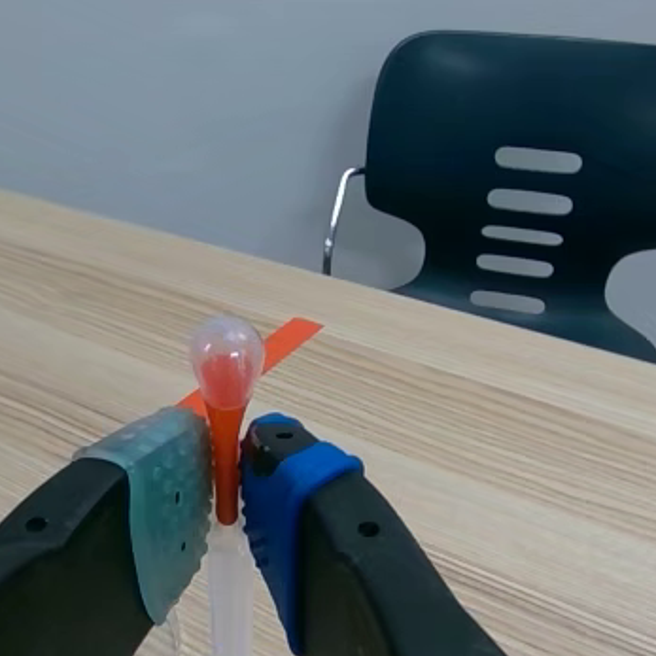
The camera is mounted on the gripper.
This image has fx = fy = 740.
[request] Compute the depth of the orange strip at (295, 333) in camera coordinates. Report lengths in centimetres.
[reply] 42.2cm
